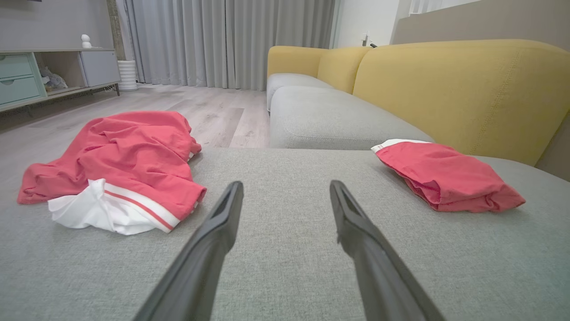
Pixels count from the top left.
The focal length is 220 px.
what depth is pixel 307,201 at
Use m. Round it. Around 0.3 m.
Work out how far pixel 79,14 is from the camera's viewpoint. Use m. Round it. Around 2.2 m.
how about pixel 299,14, is it farther than 1.3 m from the camera
(Y/N) Y.
what is distance of pixel 471,309 to the camera
Use m. Round it. Around 0.2 m.
Estimate how far from the lens pixel 252,113 is. Use m. Round it. Around 2.2 m.
Check whether pixel 131,201 lies at a greater depth than pixel 119,52. (Y/N) N.
For the log: distance between pixel 471,309 and pixel 79,14? Use m. Round it. Around 3.6 m.
